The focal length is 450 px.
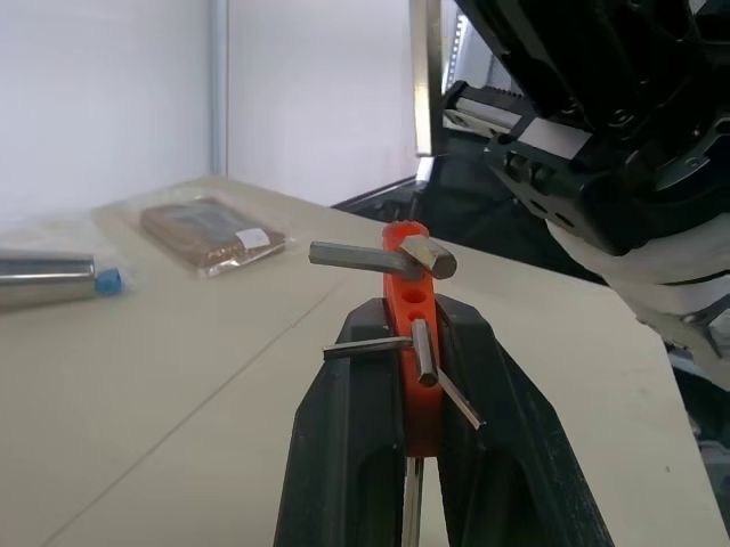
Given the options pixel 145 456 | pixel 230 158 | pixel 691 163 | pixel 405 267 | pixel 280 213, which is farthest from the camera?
pixel 230 158

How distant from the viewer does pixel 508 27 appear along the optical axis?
89 mm

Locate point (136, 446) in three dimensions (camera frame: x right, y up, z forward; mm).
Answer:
(-163, -121, 316)

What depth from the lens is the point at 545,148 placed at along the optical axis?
0.372ft

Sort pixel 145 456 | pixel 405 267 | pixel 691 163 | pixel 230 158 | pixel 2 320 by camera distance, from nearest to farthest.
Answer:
pixel 405 267, pixel 691 163, pixel 145 456, pixel 2 320, pixel 230 158

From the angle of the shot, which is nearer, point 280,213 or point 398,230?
point 398,230

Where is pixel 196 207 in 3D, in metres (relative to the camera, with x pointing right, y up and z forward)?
(-0.242, 0.097, 0.641)

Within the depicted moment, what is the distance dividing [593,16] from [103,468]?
0.352 m

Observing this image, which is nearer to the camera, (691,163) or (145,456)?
(691,163)

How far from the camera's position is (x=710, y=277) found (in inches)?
5.47

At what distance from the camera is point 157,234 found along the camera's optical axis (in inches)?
23.05

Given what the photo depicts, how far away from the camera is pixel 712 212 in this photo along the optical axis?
11.5 cm

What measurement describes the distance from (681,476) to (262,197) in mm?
693

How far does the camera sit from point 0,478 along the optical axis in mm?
280

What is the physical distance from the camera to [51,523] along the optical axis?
0.856ft

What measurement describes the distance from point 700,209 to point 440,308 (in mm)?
82

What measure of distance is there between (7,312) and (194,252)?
0.632 feet

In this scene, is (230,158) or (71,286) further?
(230,158)

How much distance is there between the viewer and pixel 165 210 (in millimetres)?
615

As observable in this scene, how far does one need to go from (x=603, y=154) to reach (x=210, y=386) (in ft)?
1.156

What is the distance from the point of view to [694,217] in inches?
4.57

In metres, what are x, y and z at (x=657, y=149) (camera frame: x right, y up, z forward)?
(0.069, 0.030, 0.106)

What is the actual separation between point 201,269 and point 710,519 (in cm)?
53.2
